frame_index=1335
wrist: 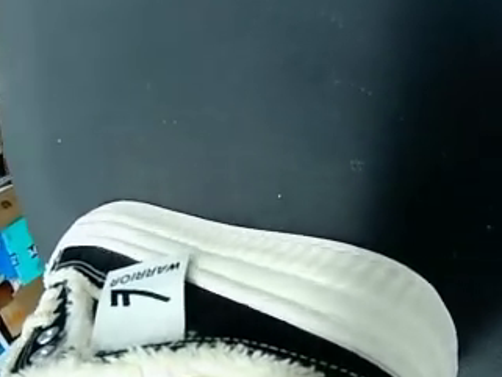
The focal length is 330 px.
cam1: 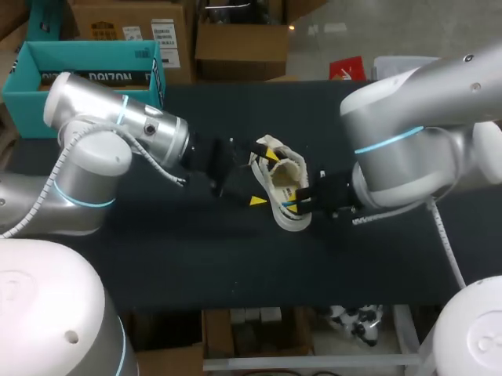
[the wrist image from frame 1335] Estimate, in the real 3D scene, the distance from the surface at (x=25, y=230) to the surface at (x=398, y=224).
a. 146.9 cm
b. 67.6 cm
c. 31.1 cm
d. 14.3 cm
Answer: a
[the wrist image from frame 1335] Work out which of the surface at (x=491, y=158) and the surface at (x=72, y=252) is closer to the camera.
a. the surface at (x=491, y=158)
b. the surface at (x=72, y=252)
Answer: a
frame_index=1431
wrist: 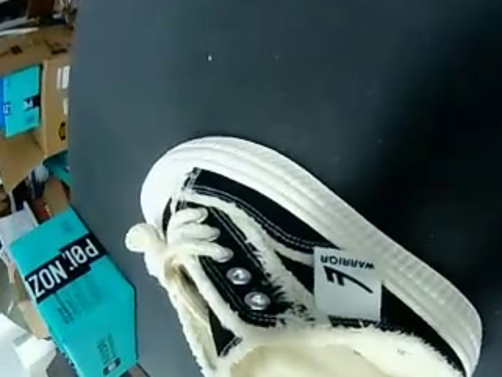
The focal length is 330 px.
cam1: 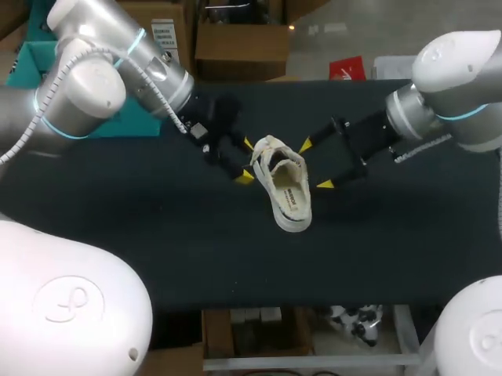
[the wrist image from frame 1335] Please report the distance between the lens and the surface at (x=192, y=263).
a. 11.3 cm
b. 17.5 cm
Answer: a
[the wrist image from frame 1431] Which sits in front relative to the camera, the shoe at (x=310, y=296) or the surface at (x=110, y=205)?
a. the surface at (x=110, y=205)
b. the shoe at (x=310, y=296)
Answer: b
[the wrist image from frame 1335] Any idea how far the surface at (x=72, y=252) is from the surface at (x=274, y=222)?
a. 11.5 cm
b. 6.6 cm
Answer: a
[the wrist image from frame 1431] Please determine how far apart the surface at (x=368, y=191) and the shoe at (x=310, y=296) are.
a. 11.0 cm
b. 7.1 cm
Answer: b
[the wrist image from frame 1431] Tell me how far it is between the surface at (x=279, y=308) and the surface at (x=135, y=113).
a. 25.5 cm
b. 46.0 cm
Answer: a
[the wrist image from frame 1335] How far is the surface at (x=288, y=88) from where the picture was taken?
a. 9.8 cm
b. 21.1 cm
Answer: a
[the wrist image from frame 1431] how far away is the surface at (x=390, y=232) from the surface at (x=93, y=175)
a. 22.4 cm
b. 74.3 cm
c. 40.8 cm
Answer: c
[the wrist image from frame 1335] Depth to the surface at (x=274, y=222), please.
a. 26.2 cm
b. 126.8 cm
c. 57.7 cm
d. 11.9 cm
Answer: d
